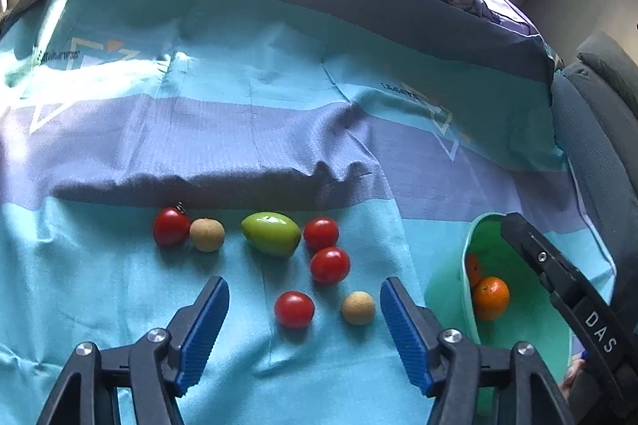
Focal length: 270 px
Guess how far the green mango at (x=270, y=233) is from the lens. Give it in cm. Roughly 19.4cm
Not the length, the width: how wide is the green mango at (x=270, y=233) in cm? Roughly 3.2cm
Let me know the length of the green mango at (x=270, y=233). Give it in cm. Roughly 4.5cm
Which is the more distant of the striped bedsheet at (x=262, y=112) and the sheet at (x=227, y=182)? The striped bedsheet
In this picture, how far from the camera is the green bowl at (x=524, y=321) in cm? Roughly 22.9cm
